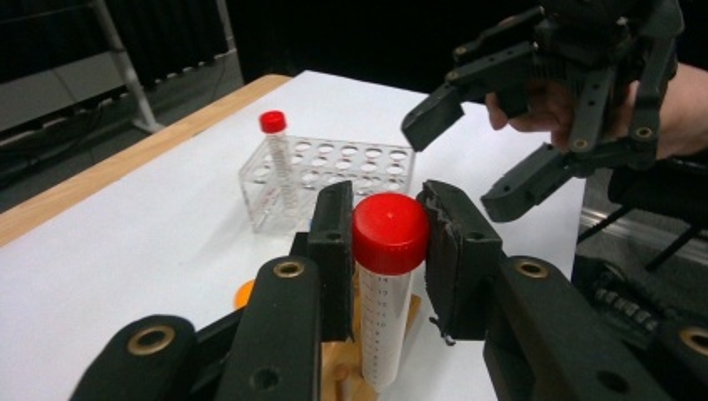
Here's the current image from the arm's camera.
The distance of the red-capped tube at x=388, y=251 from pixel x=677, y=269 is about 148 cm.
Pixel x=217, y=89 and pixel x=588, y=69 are 229 cm apart.
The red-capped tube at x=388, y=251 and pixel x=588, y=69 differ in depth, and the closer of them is the red-capped tube at x=388, y=251.
